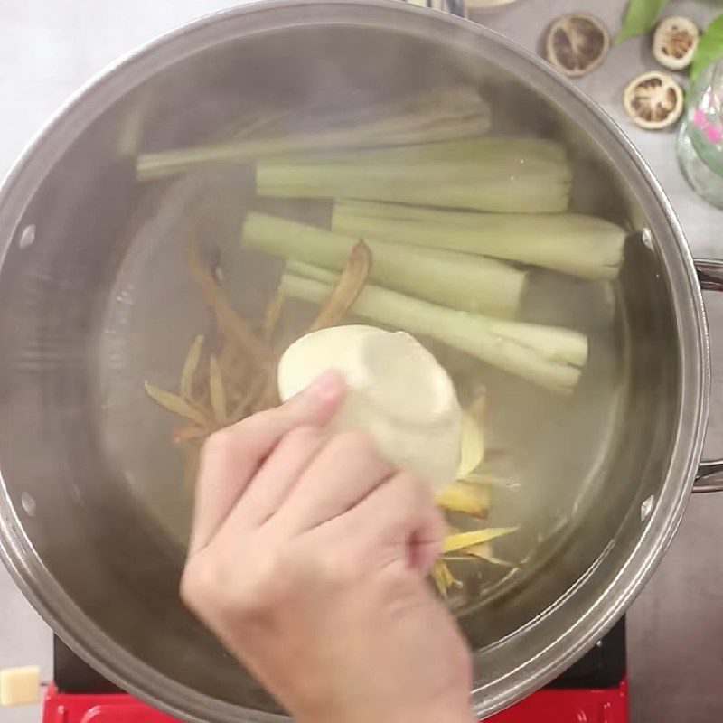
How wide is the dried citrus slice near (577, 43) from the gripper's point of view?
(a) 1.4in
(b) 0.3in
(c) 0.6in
a
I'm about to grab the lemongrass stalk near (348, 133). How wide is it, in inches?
0.7in
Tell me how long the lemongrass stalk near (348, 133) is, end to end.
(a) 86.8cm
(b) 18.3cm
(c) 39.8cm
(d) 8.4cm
b
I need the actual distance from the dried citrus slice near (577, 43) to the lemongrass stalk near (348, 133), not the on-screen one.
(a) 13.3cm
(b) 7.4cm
a
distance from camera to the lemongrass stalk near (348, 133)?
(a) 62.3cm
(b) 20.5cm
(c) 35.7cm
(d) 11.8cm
a
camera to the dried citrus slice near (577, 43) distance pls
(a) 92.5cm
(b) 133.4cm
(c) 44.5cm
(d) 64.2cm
d
